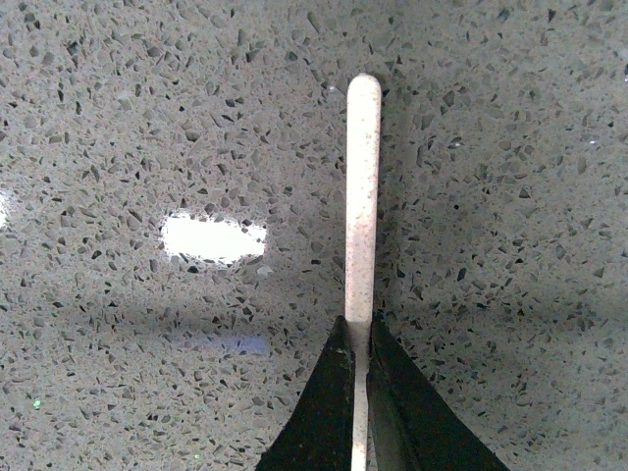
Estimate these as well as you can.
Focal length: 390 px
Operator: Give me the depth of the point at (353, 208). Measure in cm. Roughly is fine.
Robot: 9 cm.
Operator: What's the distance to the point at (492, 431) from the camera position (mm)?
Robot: 113 mm.
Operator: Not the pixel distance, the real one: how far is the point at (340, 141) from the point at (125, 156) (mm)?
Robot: 54 mm.
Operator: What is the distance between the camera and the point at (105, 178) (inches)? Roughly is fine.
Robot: 4 in.
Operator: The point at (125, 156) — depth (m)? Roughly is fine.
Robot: 0.10 m.
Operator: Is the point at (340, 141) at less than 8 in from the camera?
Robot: Yes.
